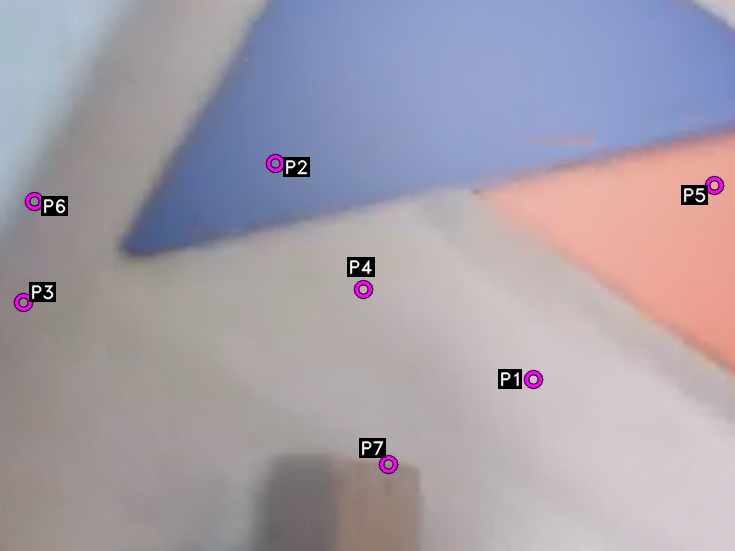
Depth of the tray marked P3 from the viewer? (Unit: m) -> 0.126 meters
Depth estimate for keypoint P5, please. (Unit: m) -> 0.109 meters
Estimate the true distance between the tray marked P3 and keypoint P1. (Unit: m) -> 0.052 meters
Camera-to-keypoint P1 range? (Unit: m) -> 0.121 meters
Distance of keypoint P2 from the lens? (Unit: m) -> 0.114 meters
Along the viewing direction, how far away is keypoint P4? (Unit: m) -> 0.122 meters
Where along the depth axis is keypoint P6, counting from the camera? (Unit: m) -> 0.123 meters
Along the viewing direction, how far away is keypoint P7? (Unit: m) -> 0.116 meters
